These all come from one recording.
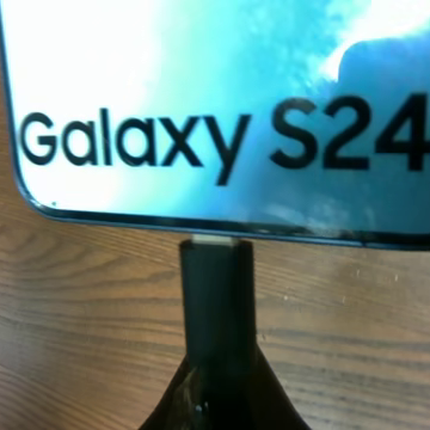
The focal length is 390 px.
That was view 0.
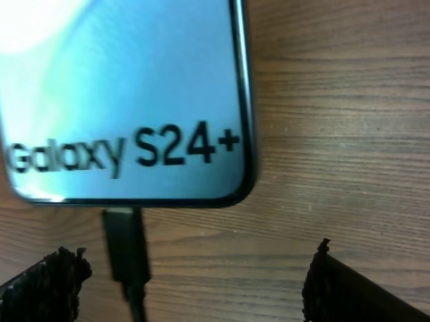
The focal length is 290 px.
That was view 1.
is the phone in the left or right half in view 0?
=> Right.
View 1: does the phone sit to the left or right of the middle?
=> Left.
